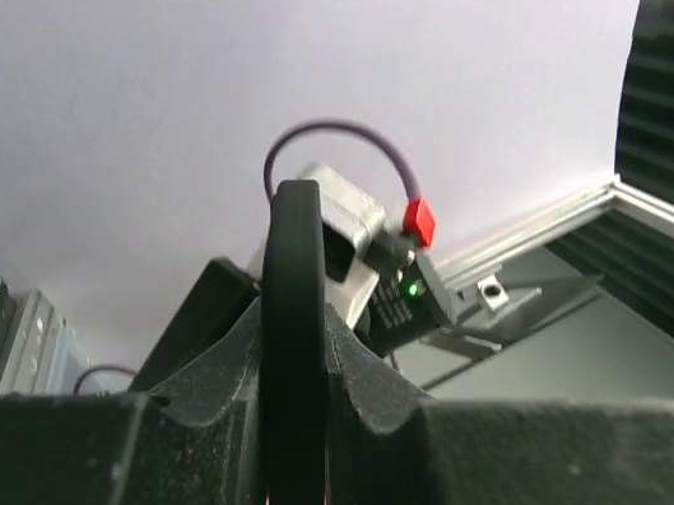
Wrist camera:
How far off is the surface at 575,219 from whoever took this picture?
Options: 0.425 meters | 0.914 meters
0.914 meters
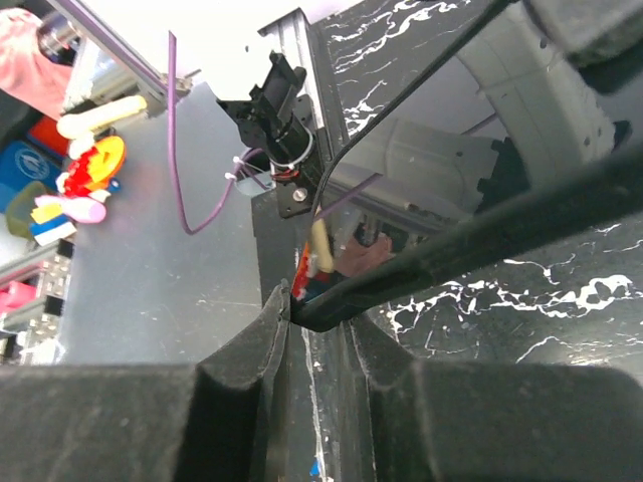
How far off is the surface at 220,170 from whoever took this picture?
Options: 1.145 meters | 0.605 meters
0.605 meters
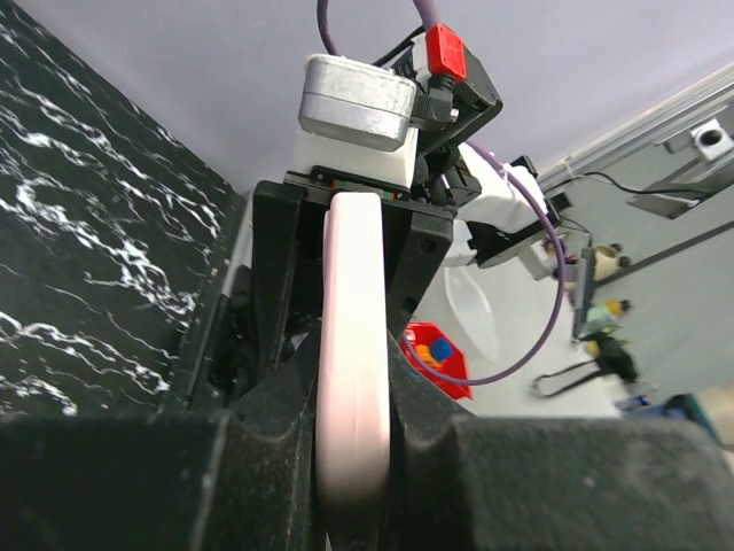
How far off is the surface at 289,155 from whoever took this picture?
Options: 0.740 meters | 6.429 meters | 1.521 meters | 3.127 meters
0.740 meters
